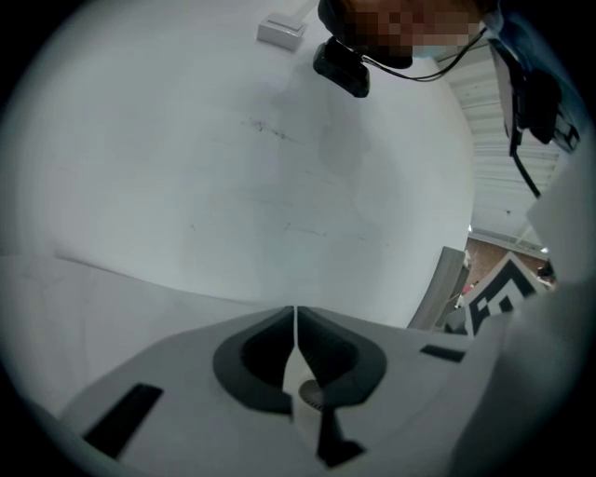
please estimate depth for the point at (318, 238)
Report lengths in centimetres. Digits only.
26.9

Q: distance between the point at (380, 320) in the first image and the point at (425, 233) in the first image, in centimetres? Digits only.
37.0

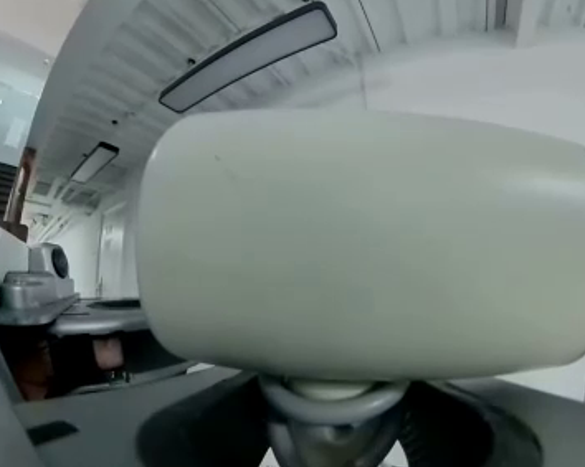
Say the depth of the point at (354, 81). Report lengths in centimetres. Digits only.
140.2

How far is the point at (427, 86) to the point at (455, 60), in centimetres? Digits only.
25.7

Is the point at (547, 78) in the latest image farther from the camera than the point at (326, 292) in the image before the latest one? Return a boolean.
true

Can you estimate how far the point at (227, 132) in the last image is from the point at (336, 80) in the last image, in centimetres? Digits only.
175.4

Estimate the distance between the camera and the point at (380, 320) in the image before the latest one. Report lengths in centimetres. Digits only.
44.1

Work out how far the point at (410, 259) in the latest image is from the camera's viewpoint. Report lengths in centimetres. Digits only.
4.1

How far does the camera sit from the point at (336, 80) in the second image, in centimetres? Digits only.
147.5

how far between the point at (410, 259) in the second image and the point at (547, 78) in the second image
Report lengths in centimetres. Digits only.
170.3

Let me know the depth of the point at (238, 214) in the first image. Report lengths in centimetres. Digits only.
21.2

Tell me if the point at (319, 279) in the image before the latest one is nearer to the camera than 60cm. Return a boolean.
true

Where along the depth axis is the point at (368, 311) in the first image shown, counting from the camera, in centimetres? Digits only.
39.3

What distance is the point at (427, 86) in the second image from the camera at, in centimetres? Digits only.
114.3

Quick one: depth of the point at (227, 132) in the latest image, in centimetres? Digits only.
5.4

